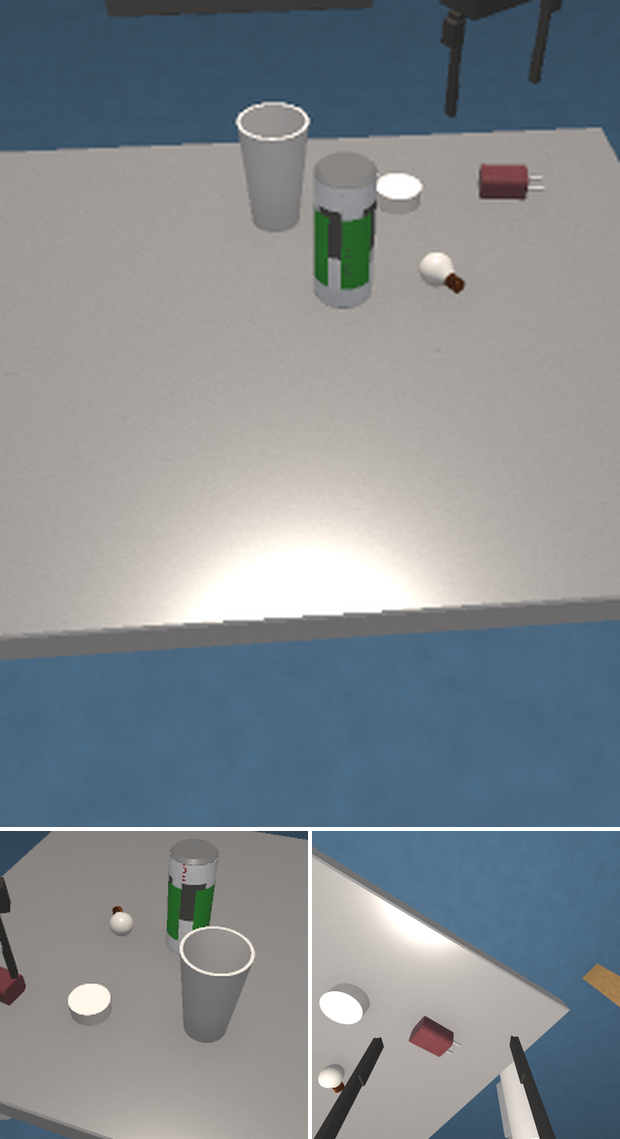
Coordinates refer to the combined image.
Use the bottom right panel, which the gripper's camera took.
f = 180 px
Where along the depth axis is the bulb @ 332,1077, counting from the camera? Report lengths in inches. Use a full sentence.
The range from the camera to the bulb @ 332,1077 is 10.0 inches.

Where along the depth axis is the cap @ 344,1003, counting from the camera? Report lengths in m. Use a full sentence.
The range from the camera to the cap @ 344,1003 is 0.200 metres.

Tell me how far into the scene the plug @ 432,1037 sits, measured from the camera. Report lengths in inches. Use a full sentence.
In this image, the depth of the plug @ 432,1037 is roughly 8.5 inches.

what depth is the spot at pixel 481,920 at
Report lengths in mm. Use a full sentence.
The range from the camera to the spot at pixel 481,920 is 959 millimetres.

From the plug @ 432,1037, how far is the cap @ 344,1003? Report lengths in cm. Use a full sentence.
A straight line from the plug @ 432,1037 to the cap @ 344,1003 would be 10.5 centimetres long.

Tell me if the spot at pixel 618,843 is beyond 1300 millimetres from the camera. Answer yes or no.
no

